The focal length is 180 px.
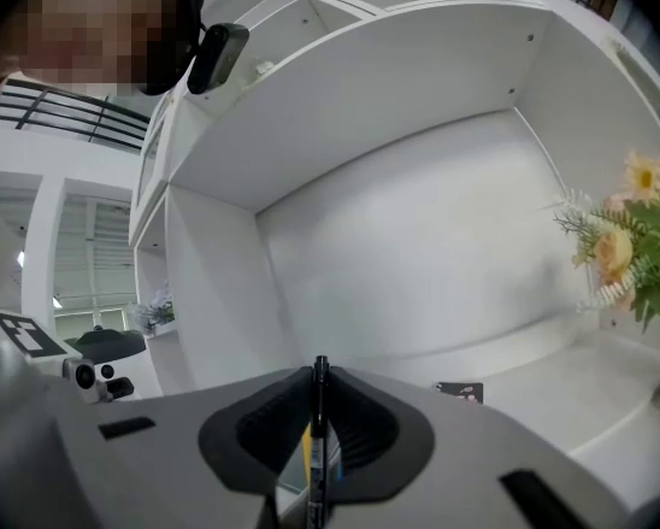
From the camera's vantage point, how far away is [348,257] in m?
0.383

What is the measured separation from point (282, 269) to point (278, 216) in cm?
14.1

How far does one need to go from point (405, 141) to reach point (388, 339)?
0.415m

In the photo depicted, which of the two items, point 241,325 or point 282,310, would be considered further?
point 282,310

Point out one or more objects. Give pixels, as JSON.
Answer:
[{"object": "black pen", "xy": [318, 453]}]

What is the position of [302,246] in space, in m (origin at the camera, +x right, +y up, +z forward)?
(-0.064, 0.044, 0.430)

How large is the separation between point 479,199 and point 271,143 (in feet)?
1.278

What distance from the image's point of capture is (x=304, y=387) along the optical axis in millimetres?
91

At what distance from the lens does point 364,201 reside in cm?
37.4

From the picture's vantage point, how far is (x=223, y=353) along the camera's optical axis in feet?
0.865

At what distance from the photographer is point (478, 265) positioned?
28.2 cm

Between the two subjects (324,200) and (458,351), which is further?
(324,200)

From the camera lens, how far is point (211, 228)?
33.0 centimetres

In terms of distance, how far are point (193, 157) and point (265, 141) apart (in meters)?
0.124

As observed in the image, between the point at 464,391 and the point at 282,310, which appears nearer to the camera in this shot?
the point at 464,391

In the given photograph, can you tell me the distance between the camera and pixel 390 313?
34.1 centimetres

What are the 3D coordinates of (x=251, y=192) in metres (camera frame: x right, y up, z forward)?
(-0.180, 0.169, 0.387)

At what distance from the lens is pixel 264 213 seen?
0.483 m
